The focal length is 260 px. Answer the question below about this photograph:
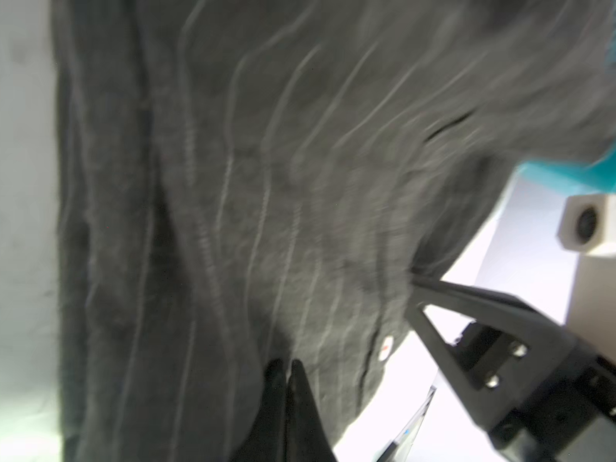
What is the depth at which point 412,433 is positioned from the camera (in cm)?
64.9

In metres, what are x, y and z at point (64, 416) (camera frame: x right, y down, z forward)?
(-0.077, 0.055, 0.077)

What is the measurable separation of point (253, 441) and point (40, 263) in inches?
2.64

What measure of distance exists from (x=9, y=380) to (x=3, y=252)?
1.38 inches

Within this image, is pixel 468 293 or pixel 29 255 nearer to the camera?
pixel 29 255

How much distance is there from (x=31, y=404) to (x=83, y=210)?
0.188ft

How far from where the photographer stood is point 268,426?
64mm

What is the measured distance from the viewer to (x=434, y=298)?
0.586ft

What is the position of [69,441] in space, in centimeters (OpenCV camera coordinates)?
(-7.8, 6.4, 8.0)

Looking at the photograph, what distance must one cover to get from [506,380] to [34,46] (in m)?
0.226

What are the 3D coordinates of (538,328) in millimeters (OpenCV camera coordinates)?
(123, 49, 149)

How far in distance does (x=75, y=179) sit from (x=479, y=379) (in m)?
0.213

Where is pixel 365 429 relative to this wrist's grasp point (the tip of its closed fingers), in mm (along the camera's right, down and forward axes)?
(83, 198, 261)

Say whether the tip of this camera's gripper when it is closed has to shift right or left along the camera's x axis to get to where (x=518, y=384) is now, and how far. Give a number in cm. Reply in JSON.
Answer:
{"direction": "right", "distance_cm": 12.1}

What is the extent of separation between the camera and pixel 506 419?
0.491ft

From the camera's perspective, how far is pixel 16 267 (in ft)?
0.192

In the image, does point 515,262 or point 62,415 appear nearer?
point 62,415

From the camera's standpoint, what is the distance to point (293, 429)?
0.066m

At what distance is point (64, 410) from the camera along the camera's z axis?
76 millimetres

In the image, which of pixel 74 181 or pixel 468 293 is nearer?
pixel 74 181

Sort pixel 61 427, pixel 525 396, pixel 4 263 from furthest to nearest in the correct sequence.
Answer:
1. pixel 525 396
2. pixel 61 427
3. pixel 4 263

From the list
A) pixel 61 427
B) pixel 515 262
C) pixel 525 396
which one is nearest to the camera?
pixel 61 427

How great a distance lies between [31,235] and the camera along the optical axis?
58mm

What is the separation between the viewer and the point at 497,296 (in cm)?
16.7

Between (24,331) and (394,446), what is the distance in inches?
25.03

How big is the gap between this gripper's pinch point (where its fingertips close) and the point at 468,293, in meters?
0.133

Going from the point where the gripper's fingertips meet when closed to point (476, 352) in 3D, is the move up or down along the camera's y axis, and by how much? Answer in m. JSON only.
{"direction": "down", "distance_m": 0.022}
